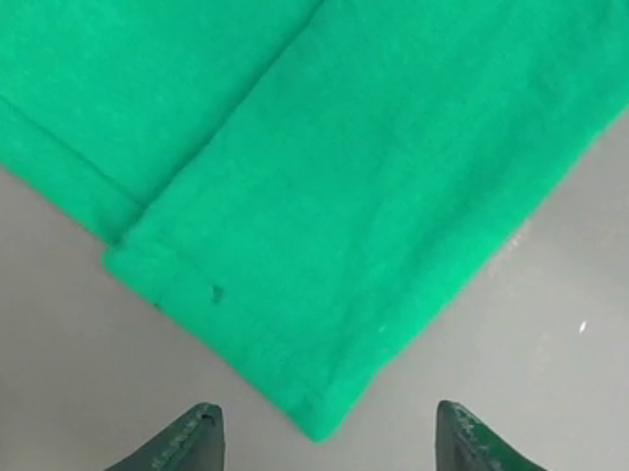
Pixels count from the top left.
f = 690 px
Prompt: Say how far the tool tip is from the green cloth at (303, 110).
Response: 13.6 centimeters.

